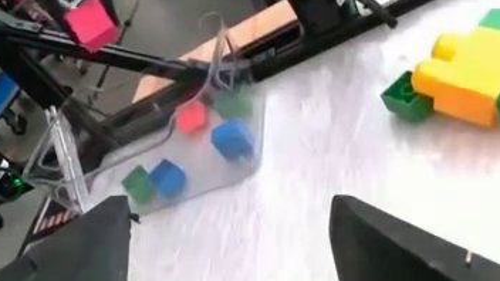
- the cube depth: 37.6 centimeters
- the cube grip opening: 2.9 centimeters
